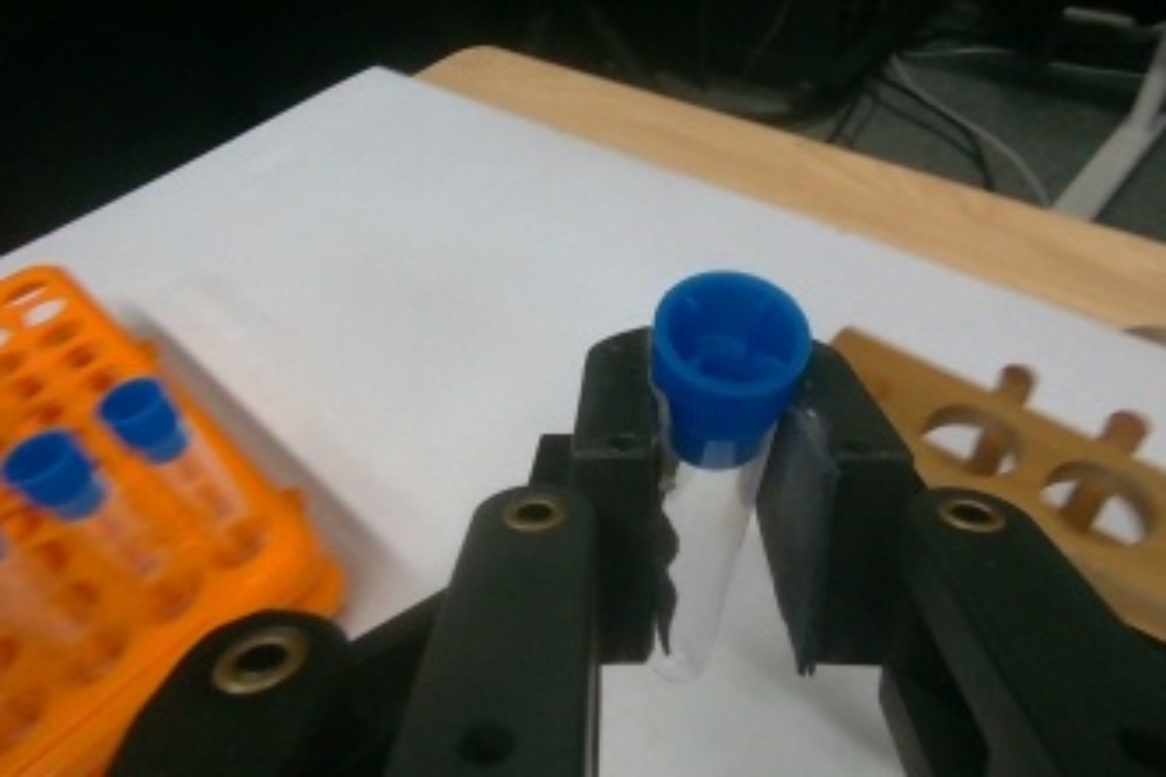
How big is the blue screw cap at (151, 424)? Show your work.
True size ~ 2.2 cm
Edges: (115, 388), (179, 452)
Size in the image = sqrt((179 - 115)**2 + (452 - 388)**2) = 91 px
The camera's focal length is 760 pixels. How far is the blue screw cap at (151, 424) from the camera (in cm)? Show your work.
Distance from the camera = focal length * true size / size in the image = 760 * 2.2 / 91 = 18.4 cm
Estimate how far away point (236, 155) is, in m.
0.51
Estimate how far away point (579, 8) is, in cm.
152.9
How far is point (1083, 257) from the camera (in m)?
0.38
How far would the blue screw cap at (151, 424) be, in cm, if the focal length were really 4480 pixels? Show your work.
Distance from the camera = focal length * true size / size in the image = 4480 * 2.2 / 91 = 108.3 cm
